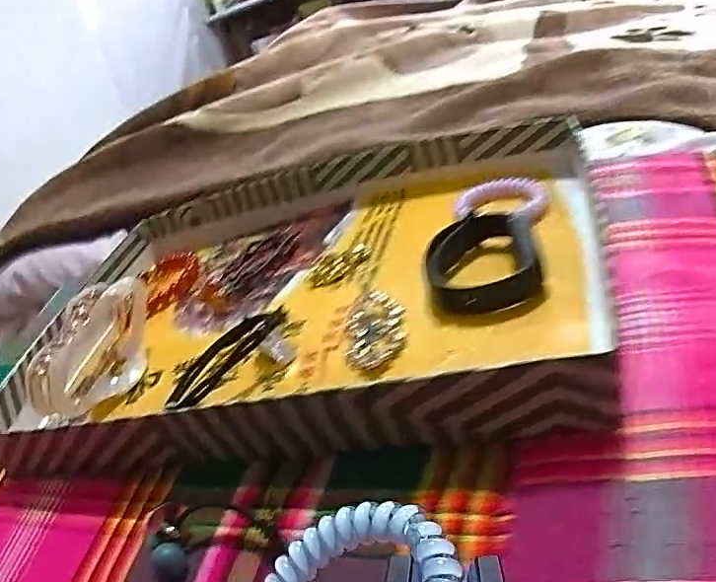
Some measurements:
**Question:** How far away does pixel (142,529) sit from the point where this was shot? In millimetres, please. Reply in plain English.
**Answer:** Pixel (142,529) sits 226 millimetres from the camera.

**Question:** Which one is less deep in the scene, pixel (164,458) or pixel (3,156)? Reply in plain English.
**Answer:** Weighing pixel (164,458) against pixel (3,156) for camera distance, the nearer is pixel (164,458).

**Question:** What is the depth value of pixel (232,25)? In millimetres, please. Reply in plain English.
**Answer:** Pixel (232,25) is at a depth of 2472 millimetres.

**Question:** closest to cam between pixel (99,0) and pixel (454,200)? Reply in plain English.
**Answer:** Checking pixel (99,0) against pixel (454,200), the one with less depth is pixel (454,200).

**Question:** Let me know whether pixel (332,293) is farther from the camera than 200 millimetres. Write 1 for yes and 0 for no.
**Answer:** 1

